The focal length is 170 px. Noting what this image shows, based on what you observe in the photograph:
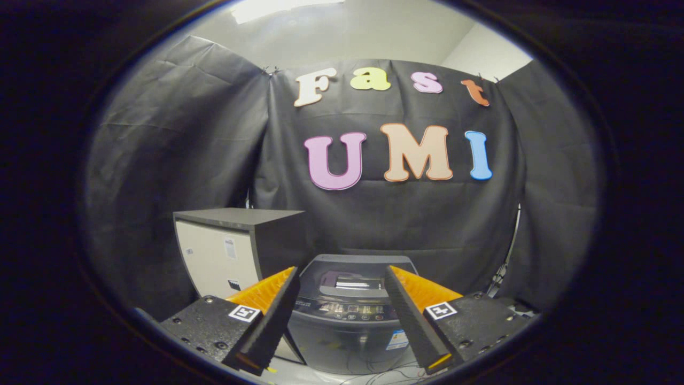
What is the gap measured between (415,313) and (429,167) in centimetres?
76.3

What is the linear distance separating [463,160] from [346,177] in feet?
1.90

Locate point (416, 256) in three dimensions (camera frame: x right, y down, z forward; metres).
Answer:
(0.340, 0.316, 0.756)

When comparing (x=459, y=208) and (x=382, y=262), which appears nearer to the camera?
(x=382, y=262)

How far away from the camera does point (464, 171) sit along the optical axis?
69.3 centimetres

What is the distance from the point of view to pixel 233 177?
0.71 metres

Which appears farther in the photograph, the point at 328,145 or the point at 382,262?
the point at 328,145

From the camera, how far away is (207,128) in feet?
1.80

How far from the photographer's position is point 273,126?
2.730 feet

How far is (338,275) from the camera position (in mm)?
530

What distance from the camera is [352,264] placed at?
0.57 metres

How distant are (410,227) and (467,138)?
59.7 cm

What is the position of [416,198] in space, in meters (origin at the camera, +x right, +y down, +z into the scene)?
(0.312, -0.008, 0.732)

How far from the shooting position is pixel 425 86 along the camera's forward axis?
26.92 inches

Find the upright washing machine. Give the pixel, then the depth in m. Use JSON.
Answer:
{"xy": [347, 321], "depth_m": 0.307}

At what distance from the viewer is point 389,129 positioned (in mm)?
715

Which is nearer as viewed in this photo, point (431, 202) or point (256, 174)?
point (431, 202)

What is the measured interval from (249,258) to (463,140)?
3.275 feet
